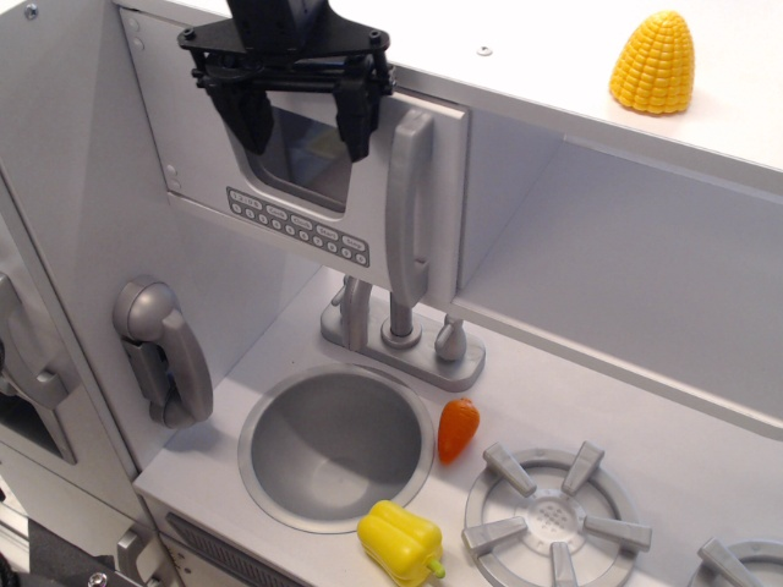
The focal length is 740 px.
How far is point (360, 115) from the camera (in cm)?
35.2
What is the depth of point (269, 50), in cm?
33.4
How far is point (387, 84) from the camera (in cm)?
34.4
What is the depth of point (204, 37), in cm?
35.0
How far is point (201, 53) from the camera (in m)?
0.359
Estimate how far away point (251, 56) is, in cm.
33.9
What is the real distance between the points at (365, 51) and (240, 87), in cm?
7.0
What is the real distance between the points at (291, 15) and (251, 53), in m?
0.031
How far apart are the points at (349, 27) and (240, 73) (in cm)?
6.0
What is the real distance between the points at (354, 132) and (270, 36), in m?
0.061
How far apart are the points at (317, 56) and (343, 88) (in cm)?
1.8
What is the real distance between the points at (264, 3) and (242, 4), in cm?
1.0
